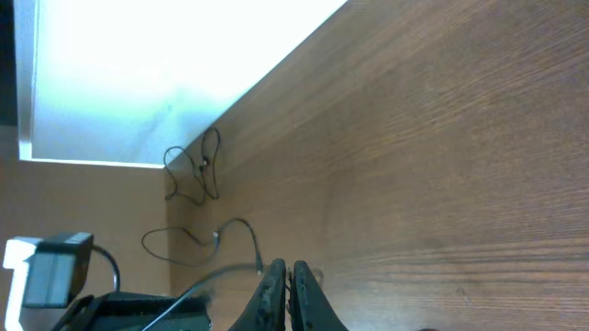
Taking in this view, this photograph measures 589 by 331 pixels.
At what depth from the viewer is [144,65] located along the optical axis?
547mm

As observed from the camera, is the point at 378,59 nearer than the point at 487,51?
No

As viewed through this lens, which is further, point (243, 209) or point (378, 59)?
point (243, 209)

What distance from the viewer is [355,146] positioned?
1.411ft

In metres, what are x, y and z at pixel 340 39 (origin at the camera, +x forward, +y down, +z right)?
(0.468, -0.199, 0.075)

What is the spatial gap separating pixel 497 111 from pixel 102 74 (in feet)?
2.063

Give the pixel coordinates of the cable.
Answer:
(243, 220)

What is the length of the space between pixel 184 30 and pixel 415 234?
1.501 feet

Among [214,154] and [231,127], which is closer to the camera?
[231,127]

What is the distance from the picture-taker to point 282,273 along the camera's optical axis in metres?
0.080

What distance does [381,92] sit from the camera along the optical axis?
40.5 centimetres

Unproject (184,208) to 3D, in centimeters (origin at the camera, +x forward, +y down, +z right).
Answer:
(88.0, 12.7, -31.7)

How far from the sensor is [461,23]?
13.07 inches

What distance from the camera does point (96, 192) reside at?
0.888m

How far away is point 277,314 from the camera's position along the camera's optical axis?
0.061 m

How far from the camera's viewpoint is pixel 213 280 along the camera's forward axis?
28.18 inches

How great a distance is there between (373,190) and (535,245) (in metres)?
0.179
